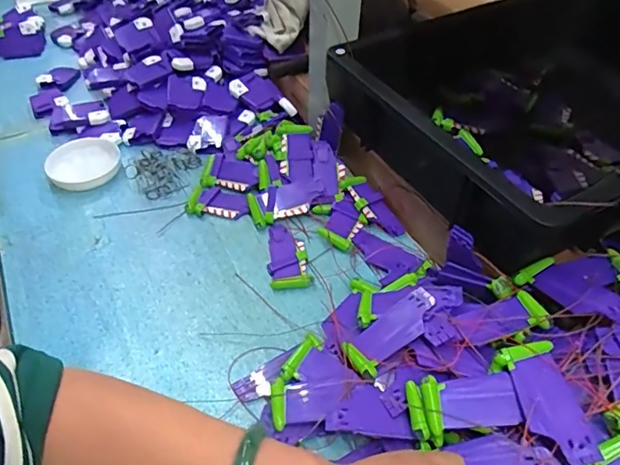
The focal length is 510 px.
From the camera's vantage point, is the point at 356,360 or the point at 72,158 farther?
the point at 72,158

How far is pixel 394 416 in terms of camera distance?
1.273 feet

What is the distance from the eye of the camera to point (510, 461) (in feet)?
1.16

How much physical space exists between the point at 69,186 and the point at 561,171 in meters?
0.58

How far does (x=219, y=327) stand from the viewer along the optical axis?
49.0cm

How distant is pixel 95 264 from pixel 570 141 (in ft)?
1.79

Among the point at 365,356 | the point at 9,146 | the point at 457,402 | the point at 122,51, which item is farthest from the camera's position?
the point at 122,51

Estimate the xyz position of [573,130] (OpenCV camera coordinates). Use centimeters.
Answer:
(29.8, -11.5, 59.9)

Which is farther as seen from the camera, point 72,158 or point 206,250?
point 72,158

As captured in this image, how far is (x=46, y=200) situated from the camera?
62.1cm

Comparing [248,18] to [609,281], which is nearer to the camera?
[609,281]

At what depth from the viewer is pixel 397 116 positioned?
1.632 ft

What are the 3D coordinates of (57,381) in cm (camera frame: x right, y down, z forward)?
(-17.2, 10.1, 33.2)

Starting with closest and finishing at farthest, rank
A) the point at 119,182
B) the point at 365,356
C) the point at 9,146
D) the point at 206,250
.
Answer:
1. the point at 365,356
2. the point at 206,250
3. the point at 119,182
4. the point at 9,146

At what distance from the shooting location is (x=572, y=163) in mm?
558

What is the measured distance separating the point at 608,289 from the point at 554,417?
0.13m

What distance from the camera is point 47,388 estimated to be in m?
0.32

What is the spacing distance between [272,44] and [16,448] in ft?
2.05

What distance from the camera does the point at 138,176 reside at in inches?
24.87

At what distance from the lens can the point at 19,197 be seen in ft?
2.06

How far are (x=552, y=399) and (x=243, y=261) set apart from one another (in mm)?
320

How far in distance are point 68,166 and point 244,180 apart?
0.768 feet

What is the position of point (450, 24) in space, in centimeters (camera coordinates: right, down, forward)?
(16.5, -24.4, 61.9)
